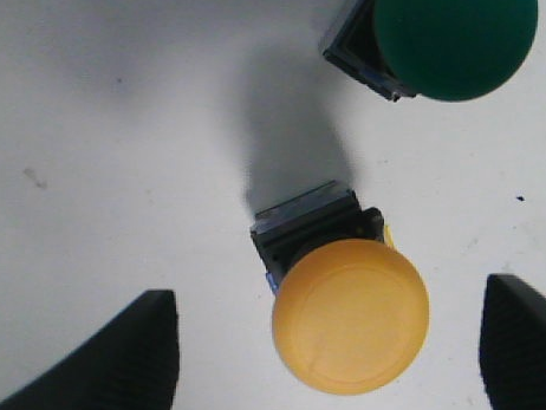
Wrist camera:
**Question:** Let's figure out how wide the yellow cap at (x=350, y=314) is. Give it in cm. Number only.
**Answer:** 4.0

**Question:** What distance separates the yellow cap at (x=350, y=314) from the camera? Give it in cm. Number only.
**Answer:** 14.4

